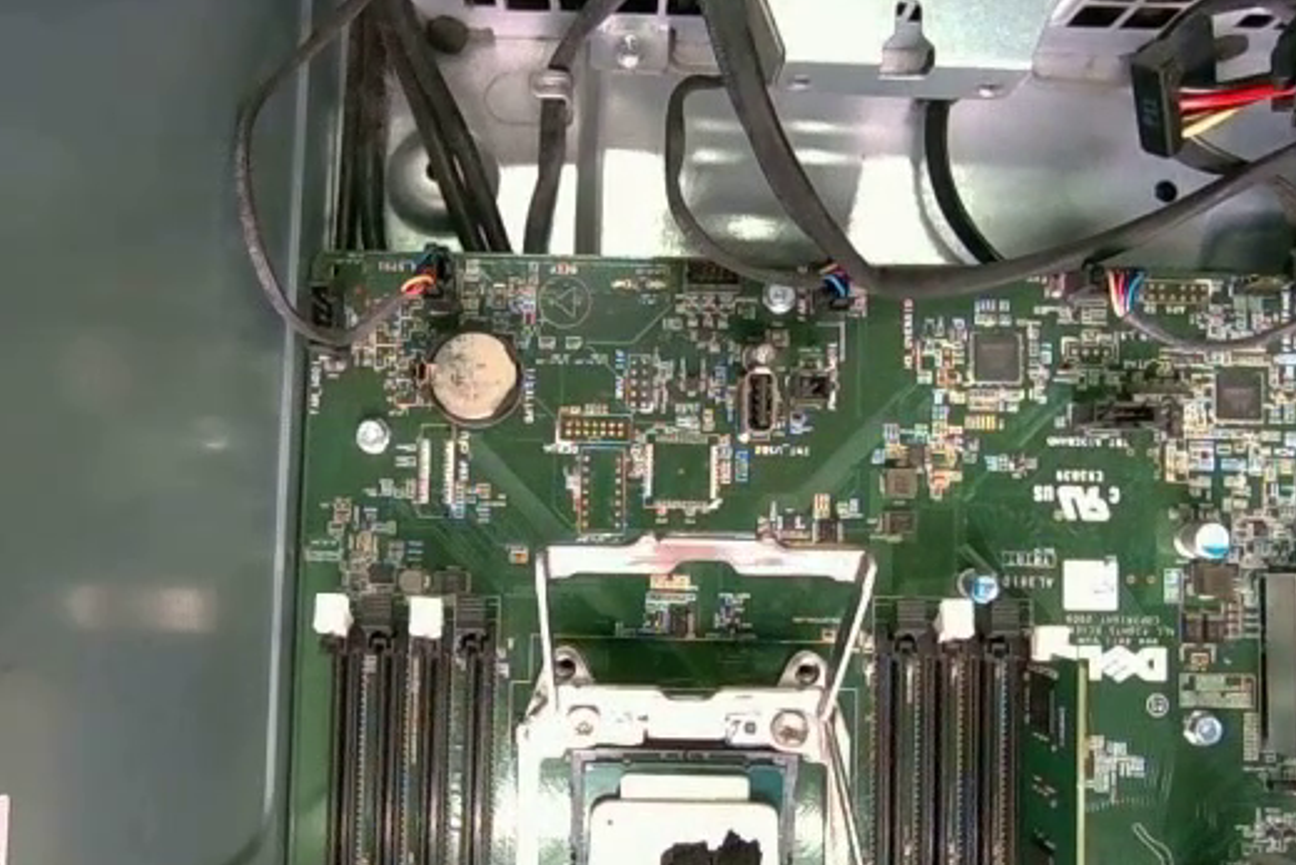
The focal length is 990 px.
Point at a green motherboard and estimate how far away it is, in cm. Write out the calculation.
Pixel: (1070, 502)
Edge pixels: (298, 645), (1268, 661)
Apparent size = sqrt((1268 - 298)^2 + (661 - 645)^2) = 970 px
Actual size ≈ 22.6 cm
Distance from the camera = focal length * actual size / apparent size = 990 * 22.6 / 970 = 23.1 cm
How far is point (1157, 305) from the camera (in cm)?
23.4
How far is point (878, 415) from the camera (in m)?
0.232
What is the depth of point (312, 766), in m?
0.226
